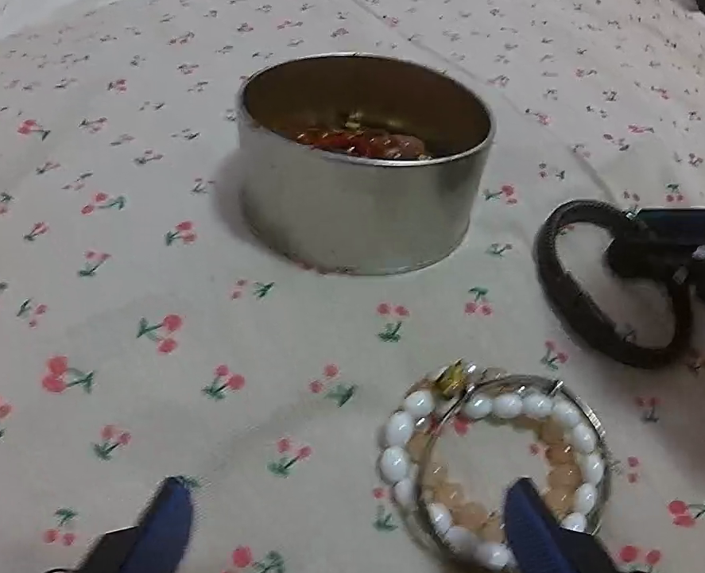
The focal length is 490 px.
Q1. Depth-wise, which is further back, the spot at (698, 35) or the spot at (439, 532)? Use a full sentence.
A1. Depth comparison of the spot at (698, 35) and the spot at (439, 532): the farther is the spot at (698, 35).

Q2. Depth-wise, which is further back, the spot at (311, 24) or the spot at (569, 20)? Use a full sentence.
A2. Depth comparison of the spot at (311, 24) and the spot at (569, 20): the farther is the spot at (569, 20).

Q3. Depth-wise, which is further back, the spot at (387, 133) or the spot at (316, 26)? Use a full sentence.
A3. Depth comparison of the spot at (387, 133) and the spot at (316, 26): the farther is the spot at (316, 26).

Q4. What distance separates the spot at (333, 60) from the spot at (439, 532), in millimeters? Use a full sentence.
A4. A string stretched from the spot at (333, 60) to the spot at (439, 532) would measure 192 mm.

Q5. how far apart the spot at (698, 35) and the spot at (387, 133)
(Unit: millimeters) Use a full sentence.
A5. The 3D distance between the spot at (698, 35) and the spot at (387, 133) comes to 555 mm.

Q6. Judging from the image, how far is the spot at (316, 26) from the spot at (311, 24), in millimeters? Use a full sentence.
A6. The actual distance between the spot at (316, 26) and the spot at (311, 24) is close to 6 mm.

